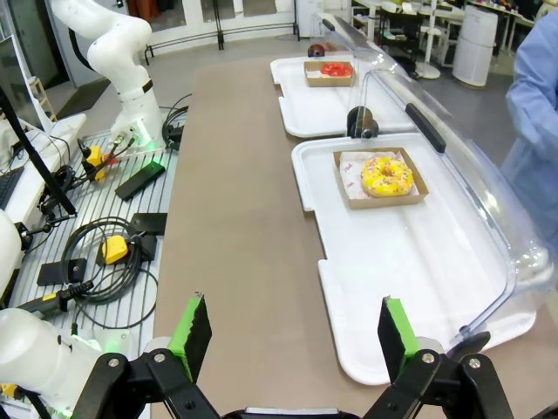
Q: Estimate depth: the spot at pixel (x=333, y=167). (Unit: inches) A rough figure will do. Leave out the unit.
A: 23
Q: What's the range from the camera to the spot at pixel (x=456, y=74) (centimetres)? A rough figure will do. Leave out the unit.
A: 282
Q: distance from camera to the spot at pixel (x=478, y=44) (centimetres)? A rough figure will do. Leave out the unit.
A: 240
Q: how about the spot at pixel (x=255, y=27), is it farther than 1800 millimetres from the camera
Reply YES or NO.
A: YES
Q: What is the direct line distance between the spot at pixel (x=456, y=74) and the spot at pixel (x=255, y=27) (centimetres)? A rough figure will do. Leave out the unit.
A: 269
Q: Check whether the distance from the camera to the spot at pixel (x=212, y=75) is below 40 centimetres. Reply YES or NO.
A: NO
